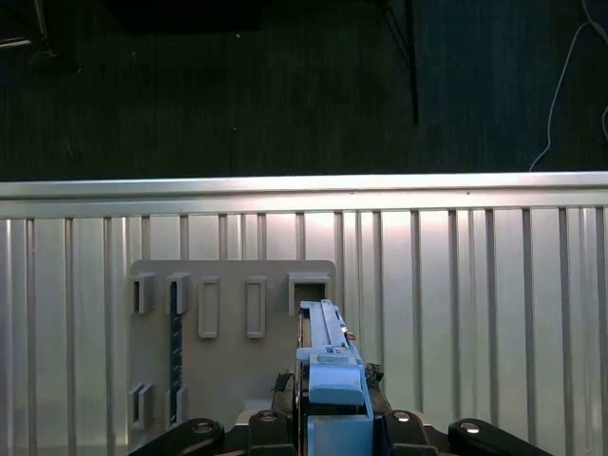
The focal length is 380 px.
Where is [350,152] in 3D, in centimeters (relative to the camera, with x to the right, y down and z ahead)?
(14.9, -25.8, 121.6)

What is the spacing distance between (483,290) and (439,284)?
47 millimetres

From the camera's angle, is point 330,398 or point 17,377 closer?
point 330,398

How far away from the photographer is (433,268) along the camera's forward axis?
390mm

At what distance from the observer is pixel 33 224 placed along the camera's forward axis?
38.2 centimetres

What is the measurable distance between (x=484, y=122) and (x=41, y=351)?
131.1 cm

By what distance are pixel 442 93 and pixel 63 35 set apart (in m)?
1.247

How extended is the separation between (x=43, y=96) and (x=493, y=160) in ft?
4.857

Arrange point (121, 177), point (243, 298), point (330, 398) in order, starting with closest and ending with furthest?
point (330, 398) < point (243, 298) < point (121, 177)

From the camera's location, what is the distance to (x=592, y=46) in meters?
1.262

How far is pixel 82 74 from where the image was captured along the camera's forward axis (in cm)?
119.9

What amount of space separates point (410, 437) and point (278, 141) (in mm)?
1169

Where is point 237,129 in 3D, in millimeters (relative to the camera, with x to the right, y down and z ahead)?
(-216, -330, 1206)

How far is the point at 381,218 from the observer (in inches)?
15.34

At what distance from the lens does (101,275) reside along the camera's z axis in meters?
0.381

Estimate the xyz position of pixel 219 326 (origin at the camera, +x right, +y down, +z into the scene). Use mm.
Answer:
(-84, 94, 374)

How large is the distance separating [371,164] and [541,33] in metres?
0.739

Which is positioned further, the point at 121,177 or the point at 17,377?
the point at 121,177

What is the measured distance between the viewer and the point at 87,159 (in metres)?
1.195

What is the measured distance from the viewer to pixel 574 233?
393 millimetres

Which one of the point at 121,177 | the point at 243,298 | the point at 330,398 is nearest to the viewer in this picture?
the point at 330,398

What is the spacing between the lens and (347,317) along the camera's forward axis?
0.386 metres
